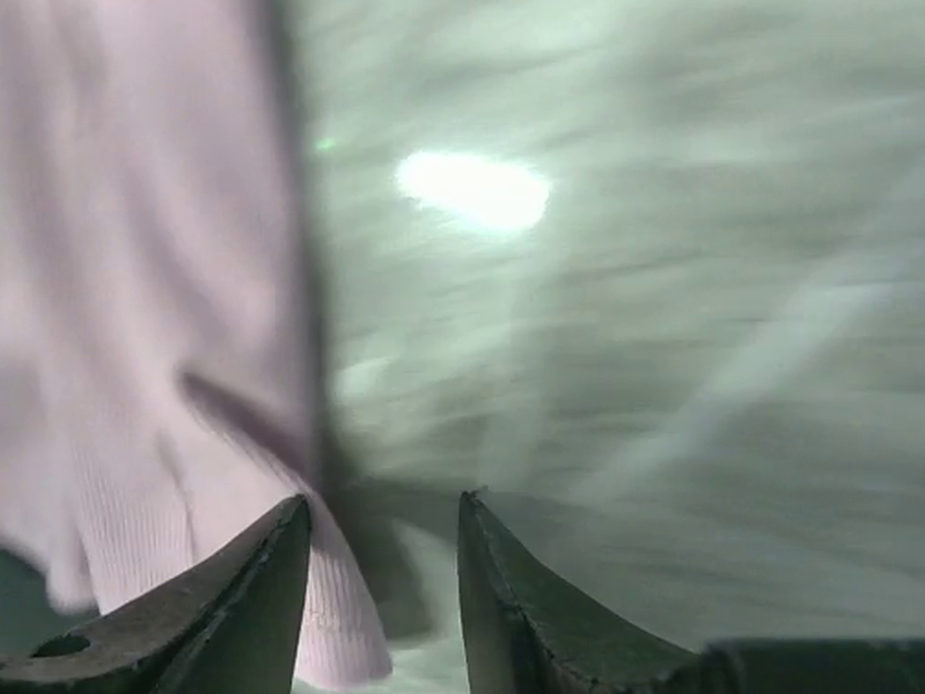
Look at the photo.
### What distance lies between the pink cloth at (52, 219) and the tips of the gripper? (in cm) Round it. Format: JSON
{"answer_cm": 10}

